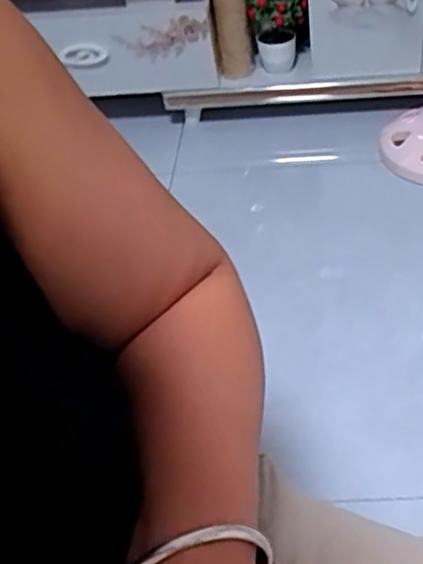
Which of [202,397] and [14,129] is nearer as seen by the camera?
[14,129]

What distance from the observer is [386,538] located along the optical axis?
1.481ft

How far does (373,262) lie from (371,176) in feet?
0.685

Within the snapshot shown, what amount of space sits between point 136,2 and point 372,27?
1.673 ft

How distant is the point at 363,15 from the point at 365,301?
658 millimetres

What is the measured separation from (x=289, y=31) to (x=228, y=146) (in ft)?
0.999

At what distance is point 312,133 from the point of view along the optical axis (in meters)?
1.503

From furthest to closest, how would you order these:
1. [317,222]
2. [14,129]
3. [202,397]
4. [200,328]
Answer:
[317,222] > [200,328] > [202,397] > [14,129]

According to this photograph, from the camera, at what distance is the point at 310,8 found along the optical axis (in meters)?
1.356

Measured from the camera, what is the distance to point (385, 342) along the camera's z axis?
150.9cm

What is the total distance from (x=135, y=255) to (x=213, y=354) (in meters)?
0.060

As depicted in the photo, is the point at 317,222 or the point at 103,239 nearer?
the point at 103,239

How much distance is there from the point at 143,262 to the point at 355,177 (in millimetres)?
1233

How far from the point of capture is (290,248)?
160.0 centimetres

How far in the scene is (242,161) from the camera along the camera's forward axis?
156.4 cm

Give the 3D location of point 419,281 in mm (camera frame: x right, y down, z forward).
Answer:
(483, -2, 1430)

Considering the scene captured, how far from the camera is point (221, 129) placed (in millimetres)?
1531

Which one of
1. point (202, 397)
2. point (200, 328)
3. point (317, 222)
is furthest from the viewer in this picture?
point (317, 222)

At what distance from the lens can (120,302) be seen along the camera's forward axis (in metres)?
0.301

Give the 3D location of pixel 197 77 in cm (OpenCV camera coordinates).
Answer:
(-2.8, -46.4, 145.6)

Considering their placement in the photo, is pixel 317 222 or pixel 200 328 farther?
pixel 317 222

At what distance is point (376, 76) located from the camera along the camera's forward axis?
1397mm

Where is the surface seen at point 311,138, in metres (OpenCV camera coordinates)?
(0.243, -0.346, 1.510)
